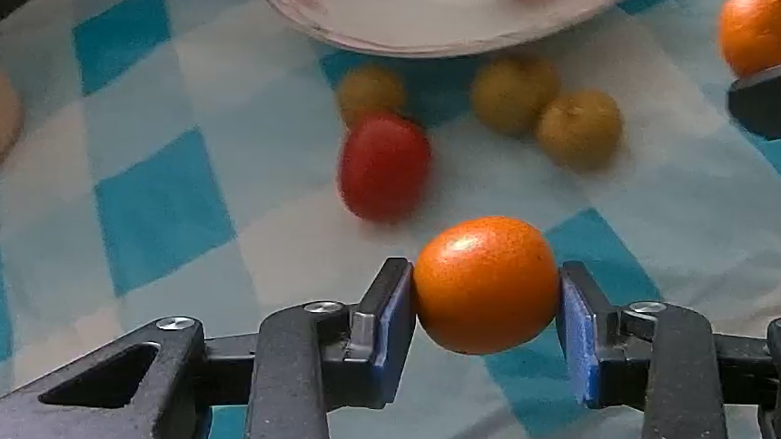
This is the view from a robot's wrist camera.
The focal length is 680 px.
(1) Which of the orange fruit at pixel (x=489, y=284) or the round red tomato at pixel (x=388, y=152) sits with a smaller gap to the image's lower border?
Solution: the orange fruit
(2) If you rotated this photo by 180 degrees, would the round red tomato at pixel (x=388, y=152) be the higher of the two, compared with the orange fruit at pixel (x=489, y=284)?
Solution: no
